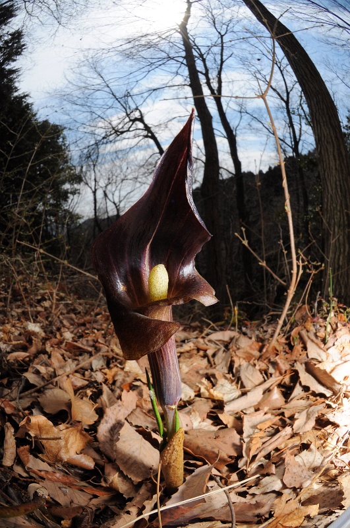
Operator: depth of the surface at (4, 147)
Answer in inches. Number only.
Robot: 23.6
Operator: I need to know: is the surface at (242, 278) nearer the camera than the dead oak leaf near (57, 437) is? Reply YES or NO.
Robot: NO
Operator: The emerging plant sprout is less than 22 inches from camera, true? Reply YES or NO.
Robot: YES
